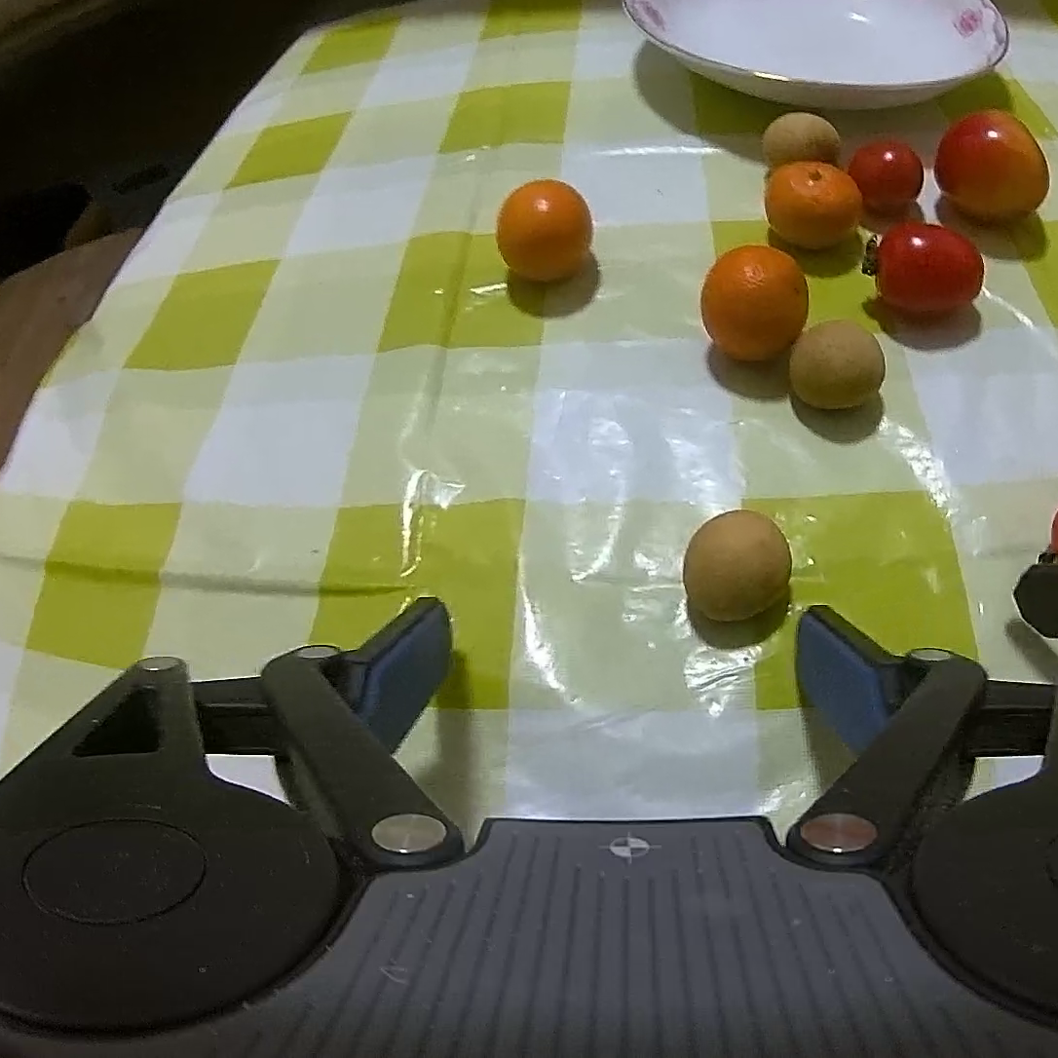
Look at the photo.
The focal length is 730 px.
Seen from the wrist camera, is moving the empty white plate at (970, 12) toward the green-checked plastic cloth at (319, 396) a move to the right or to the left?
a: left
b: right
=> a: left
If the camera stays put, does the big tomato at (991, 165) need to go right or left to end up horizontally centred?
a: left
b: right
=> a: left
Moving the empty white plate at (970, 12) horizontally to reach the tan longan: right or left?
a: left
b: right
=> a: left
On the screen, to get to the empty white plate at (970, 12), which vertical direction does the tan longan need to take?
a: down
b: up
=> b: up
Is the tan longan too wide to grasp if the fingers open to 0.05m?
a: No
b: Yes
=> a: No
